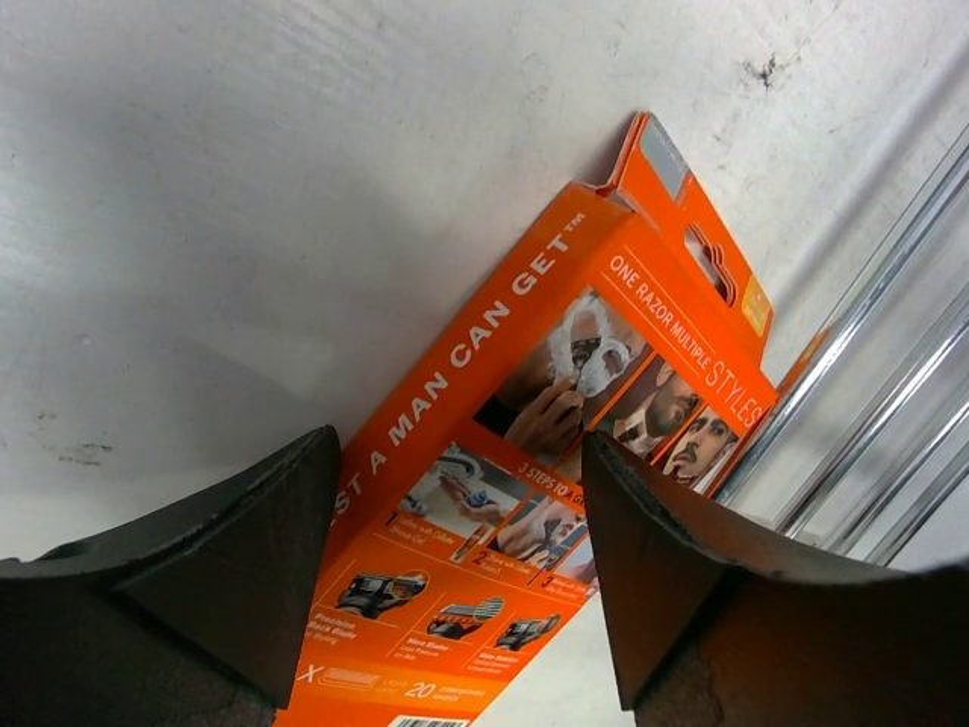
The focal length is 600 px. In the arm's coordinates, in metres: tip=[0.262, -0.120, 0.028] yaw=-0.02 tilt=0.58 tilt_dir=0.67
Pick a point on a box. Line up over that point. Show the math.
Box: at (530, 439)
Going straight down, the gripper lands at: (461, 438)
Error right in the image: about 0.015 m
Error up in the image: about 0.000 m
Image right, in the arm's axes = (cos(yaw), sin(yaw)) = (cos(-0.02), sin(-0.02)) = (1.000, -0.020)
Image up, in the arm's axes = (-sin(yaw), cos(yaw)) = (0.020, 1.000)
Move = error right * image right + error up * image up = 0.015 * (1.000, -0.020) + 0.000 * (0.020, 1.000) = (0.015, 0.000) m
Target = tip + move = (0.262, -0.120) + (0.015, 0.000) = (0.277, -0.120) m
Distance to move = sqrt(0.015^2 + 0.000^2) = 0.015 m
Lined up before moving (within 0.02 m)? 0.015 < 0.02, so yes
